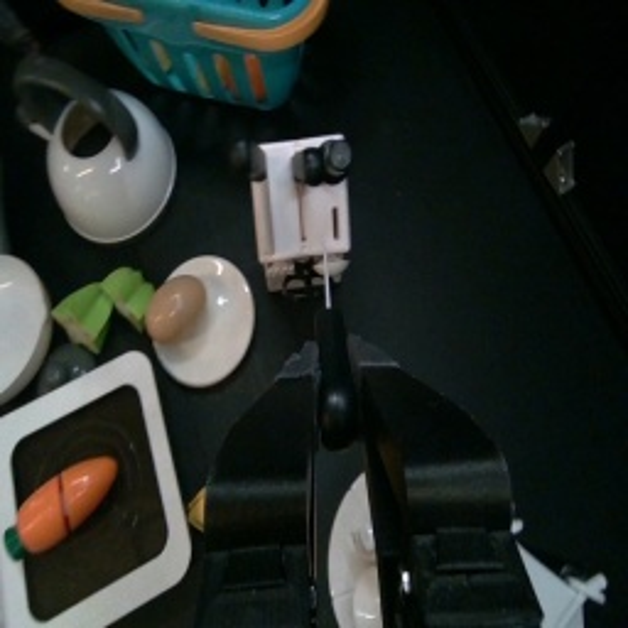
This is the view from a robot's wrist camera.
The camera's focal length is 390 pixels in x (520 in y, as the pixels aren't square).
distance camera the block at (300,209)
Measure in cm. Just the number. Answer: 27.4
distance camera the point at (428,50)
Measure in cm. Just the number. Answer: 43.7
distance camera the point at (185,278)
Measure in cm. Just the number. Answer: 34.0
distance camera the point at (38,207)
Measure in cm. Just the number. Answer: 39.0
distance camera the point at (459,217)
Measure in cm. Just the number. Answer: 38.8
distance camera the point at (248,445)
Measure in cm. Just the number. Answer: 8.2
